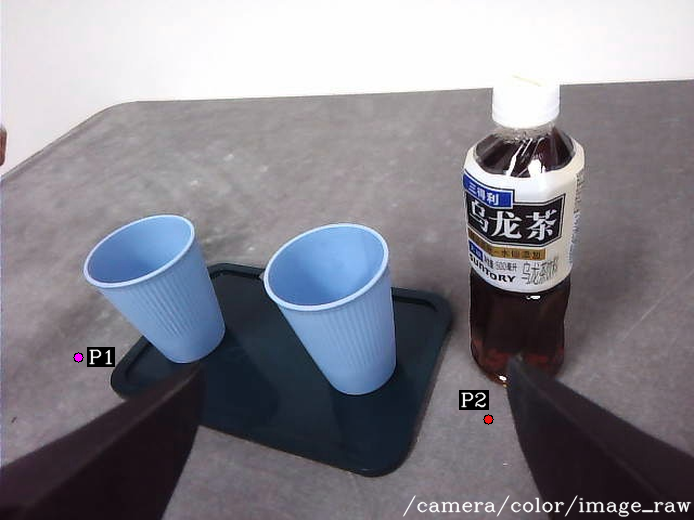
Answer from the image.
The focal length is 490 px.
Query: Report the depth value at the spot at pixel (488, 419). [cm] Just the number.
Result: 32.7
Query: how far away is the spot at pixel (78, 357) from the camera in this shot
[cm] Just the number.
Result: 45.5
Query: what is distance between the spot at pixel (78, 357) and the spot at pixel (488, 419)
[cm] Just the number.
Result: 36.8
